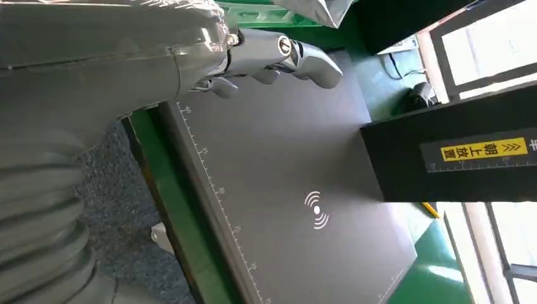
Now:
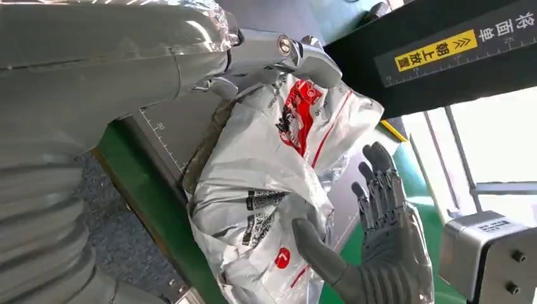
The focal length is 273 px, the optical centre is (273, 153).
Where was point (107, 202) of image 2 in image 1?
[135, 230]
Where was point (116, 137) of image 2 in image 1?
[181, 195]
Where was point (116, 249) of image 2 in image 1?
[133, 278]
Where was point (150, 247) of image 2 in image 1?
[164, 281]
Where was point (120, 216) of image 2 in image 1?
[143, 246]
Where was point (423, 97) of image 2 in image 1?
[467, 189]
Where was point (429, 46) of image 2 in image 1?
[477, 144]
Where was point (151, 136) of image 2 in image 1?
[212, 199]
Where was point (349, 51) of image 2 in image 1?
[396, 134]
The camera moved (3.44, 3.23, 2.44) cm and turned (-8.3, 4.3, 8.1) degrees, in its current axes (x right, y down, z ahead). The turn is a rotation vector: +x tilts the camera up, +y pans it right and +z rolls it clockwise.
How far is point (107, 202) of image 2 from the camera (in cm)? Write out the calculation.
In image 1: (135, 230)
Lens distortion: small
Corrected for the turn = (135, 230) rotated by (8.3, -4.3, -8.1) degrees = (123, 211)
Shift in x = 123 − 107 = 16 px
Pixels from centre = 123 − 273 = -150 px
Depth = (focal length × move right − pixels from centre × move ahead) ÷ shift = (273 × 3.44 − (-150) × 2.44) ÷ 16 = (939.12 − (-366)) ÷ 16 = 1305.12 ÷ 16 = 81.6 cm
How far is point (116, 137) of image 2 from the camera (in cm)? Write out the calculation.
In image 1: (181, 195)
Lens distortion: small
Corrected for the turn = (181, 195) rotated by (8.3, -4.3, -8.1) degrees = (163, 170)
Shift in x = 163 − 116 = 47 px
Pixels from centre = 163 − 273 = -110 px
Depth = (focal length × move right − pixels from centre × move ahead) ÷ shift = (273 × 3.44 − (-110) × 2.44) ÷ 47 = (939.12 − (-268.4)) ÷ 47 = 1207.52 ÷ 47 = 25.7 cm
